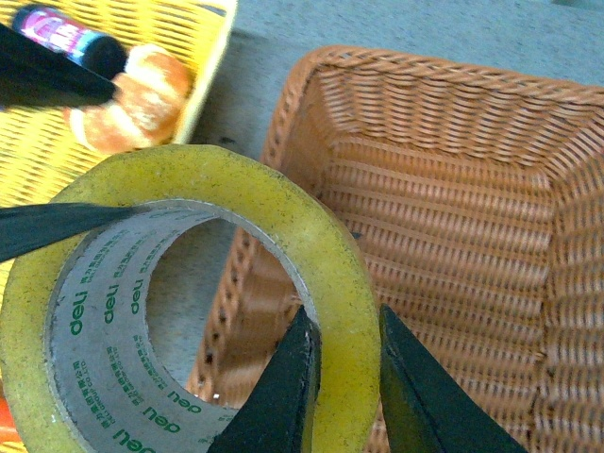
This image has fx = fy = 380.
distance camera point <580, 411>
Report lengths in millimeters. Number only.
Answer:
212
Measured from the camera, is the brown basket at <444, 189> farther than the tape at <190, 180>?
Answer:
yes
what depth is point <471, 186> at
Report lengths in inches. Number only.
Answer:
10.9
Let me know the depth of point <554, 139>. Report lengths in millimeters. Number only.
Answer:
260
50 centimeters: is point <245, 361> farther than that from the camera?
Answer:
no
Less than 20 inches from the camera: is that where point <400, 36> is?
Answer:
yes
